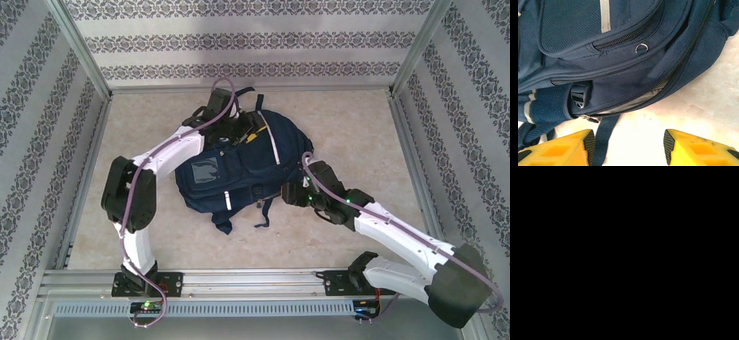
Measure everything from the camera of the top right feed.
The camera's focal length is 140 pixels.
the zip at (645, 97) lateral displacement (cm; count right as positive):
2.2
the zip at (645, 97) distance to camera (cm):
17.4
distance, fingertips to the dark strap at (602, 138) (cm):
14.6
